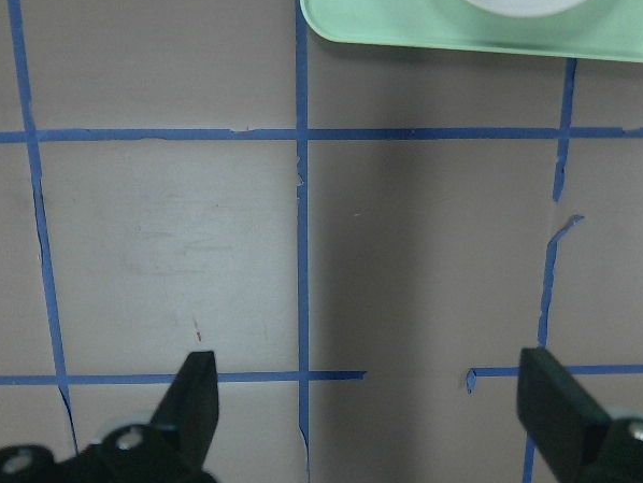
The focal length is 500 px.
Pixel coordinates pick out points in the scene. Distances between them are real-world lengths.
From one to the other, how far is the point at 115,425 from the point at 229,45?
1.270 feet

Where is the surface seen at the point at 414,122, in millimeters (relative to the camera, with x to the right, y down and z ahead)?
(83, -107, 448)

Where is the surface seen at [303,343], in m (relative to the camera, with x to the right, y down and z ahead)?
(-0.017, 0.101, 0.497)

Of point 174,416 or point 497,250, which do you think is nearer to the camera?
point 174,416

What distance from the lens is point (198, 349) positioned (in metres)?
0.496

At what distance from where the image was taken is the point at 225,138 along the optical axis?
17.65 inches

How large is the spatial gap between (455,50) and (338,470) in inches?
16.99

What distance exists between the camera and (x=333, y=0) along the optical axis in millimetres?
422

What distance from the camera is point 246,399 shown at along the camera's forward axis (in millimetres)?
510

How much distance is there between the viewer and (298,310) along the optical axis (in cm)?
48.8

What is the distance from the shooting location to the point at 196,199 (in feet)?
1.509

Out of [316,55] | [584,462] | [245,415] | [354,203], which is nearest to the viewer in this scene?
[584,462]

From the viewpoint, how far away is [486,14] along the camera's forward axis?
0.425 meters

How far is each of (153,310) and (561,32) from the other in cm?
44.7

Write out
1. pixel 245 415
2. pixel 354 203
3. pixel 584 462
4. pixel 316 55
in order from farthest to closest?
pixel 245 415, pixel 354 203, pixel 316 55, pixel 584 462

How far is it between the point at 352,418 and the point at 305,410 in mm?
49

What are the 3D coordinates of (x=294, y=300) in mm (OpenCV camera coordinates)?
(-26, 57, 486)

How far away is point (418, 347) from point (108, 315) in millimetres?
304

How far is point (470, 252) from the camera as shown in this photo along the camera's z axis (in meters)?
0.478

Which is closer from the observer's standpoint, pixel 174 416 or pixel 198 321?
pixel 174 416

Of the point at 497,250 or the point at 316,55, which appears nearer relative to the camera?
the point at 316,55

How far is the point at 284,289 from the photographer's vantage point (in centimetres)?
48.3

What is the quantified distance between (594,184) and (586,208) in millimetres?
23
